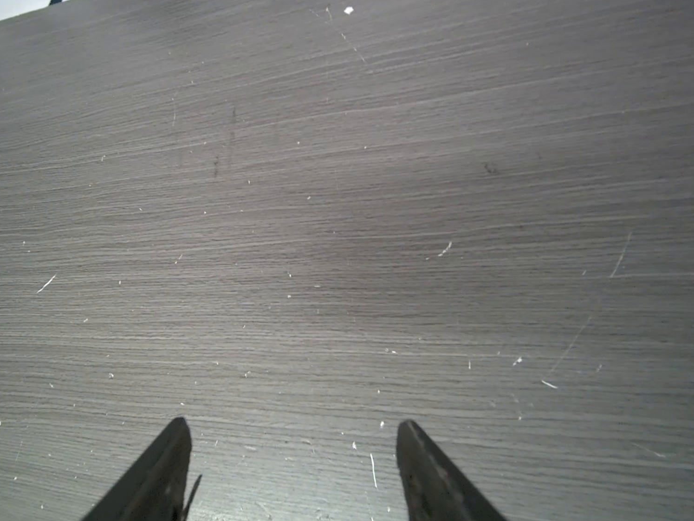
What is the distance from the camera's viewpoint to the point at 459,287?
0.211 meters

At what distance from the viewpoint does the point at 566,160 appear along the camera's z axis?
0.728 feet

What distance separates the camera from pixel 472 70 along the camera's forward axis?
24.4cm

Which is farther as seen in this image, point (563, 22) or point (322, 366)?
point (563, 22)

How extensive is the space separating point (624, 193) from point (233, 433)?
0.921ft

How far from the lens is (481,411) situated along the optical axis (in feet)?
0.640

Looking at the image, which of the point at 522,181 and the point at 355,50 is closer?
the point at 522,181

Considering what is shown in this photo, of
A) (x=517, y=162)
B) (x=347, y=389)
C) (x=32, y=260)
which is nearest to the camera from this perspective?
(x=347, y=389)

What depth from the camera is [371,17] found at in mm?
266

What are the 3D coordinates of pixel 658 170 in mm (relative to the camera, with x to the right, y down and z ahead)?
(178, -49, 215)

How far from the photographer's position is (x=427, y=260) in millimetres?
217

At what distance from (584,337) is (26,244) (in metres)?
0.450

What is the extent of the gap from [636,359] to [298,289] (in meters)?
0.190

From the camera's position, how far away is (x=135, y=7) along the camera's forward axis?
310 millimetres

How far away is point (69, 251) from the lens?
250mm

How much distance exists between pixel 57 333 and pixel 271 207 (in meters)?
0.214

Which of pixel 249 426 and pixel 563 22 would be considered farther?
pixel 563 22

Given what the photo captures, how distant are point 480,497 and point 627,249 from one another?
195 mm

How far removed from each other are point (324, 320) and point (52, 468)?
0.242 metres

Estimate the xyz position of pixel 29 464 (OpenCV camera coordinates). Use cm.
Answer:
(-25.4, 15.5, 21.3)

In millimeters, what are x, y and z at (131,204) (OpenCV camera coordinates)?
(-195, -47, 254)

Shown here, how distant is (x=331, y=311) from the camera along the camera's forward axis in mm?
216

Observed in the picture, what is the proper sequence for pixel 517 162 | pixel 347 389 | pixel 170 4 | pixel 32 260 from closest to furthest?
pixel 347 389, pixel 517 162, pixel 32 260, pixel 170 4
